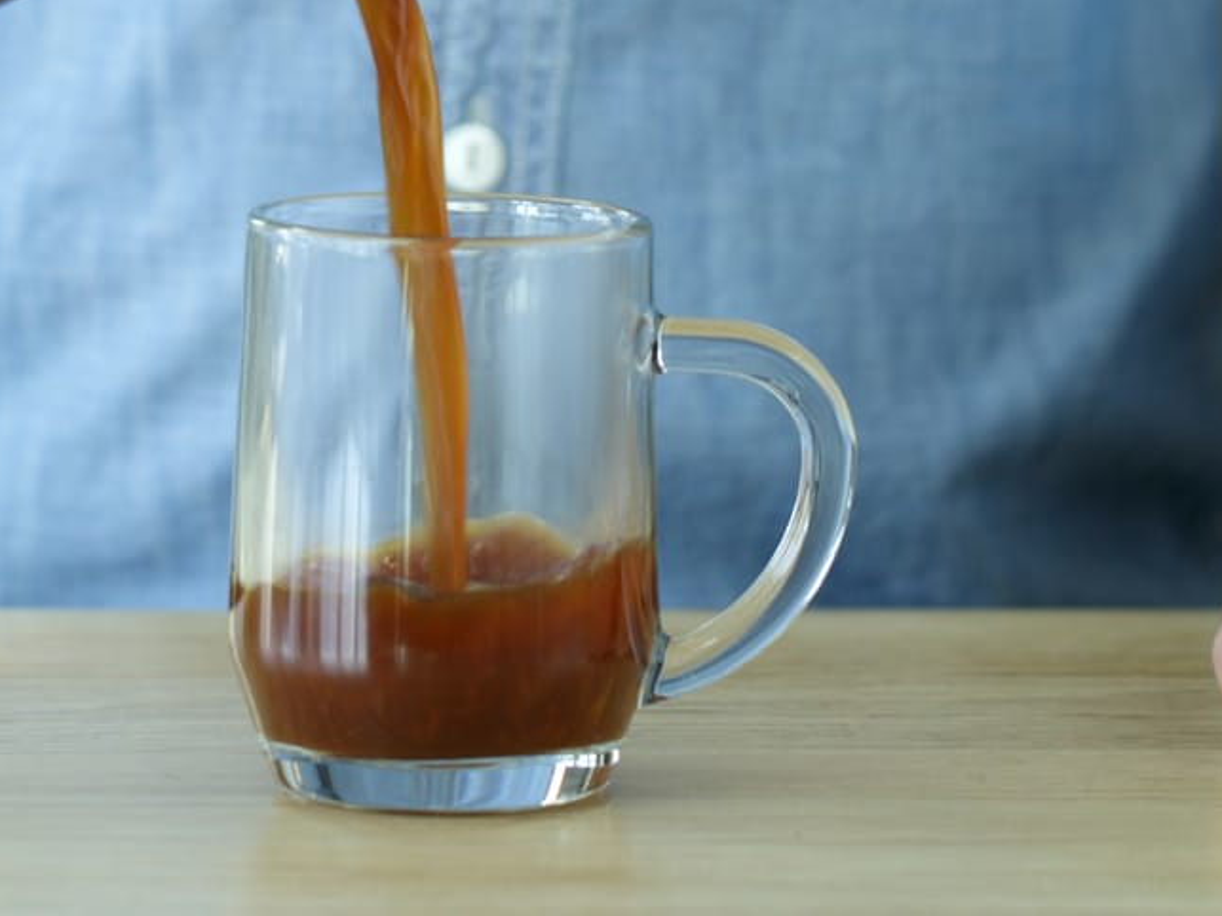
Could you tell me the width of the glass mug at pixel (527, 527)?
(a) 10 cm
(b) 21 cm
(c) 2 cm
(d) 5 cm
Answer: a
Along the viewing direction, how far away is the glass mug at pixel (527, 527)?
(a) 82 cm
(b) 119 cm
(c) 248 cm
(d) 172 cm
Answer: a
